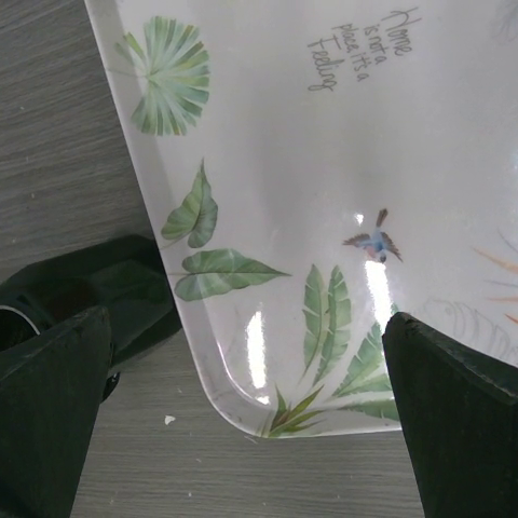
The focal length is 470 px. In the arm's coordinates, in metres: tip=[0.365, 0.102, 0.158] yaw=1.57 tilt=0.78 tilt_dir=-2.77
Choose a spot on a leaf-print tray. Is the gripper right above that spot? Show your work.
Leaf-print tray: pixel (434, 159)
Where the gripper would land: (328, 260)
Gap right in the image ~ 0.056 m
Gap up in the image ~ 0.057 m
Image right, in the arm's axes = (cos(yaw), sin(yaw)) = (cos(1.57), sin(1.57)) = (0.001, 1.000)
Image up, in the arm's axes = (-sin(yaw), cos(yaw)) = (-1.000, 0.001)
Move = gap right * image right + gap up * image up = 0.056 * (0.001, 1.000) + 0.057 * (-1.000, 0.001) = (-0.057, 0.056) m
Goal = tip + move = (0.365, 0.102) + (-0.057, 0.056) = (0.308, 0.158) m
Distance to move = sqrt((-0.057)**2 + 0.056**2) = 0.080 m
Lined up (within 0.02 m)? 0.080 >= 0.02, so no
